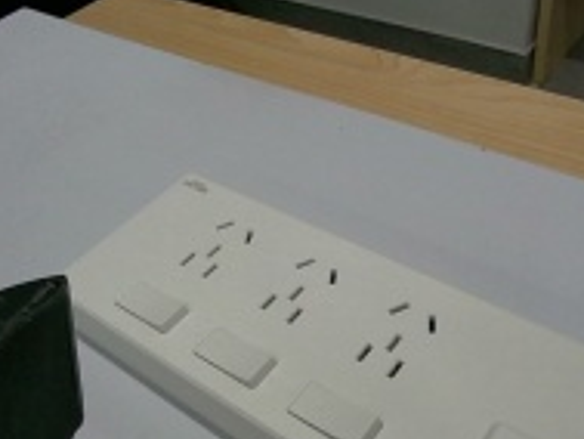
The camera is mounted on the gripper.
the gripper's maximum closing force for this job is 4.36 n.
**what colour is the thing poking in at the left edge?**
very dark green or black

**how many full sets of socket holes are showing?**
there are three sets of socket holes.

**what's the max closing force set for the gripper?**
the max closing force is 4.36 n.

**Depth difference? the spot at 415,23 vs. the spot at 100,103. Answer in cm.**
approx. 109.8 centimetres

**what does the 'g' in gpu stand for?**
graphics

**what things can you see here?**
a power strip, a table and a dark gripper finger

